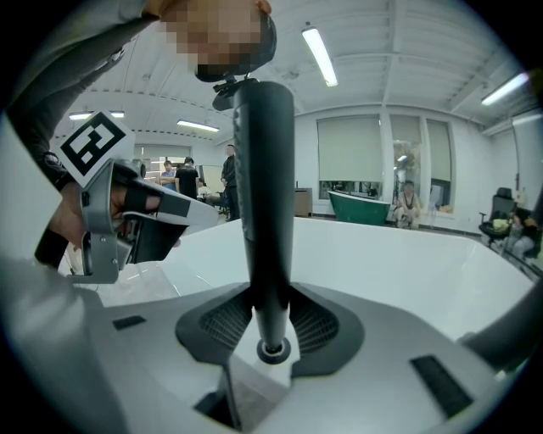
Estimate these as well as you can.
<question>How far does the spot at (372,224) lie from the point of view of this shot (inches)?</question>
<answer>Looks like 81.0 inches.</answer>
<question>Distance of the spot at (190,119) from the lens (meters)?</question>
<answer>Approximately 2.541 meters.</answer>
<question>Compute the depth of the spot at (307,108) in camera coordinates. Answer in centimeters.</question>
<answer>244.8 centimeters from the camera.</answer>
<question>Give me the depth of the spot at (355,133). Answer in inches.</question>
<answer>That's 91.6 inches.</answer>
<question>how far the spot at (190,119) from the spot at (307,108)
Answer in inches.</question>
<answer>They're about 118.4 inches apart.</answer>
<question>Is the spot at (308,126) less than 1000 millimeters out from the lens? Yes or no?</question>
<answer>No.</answer>
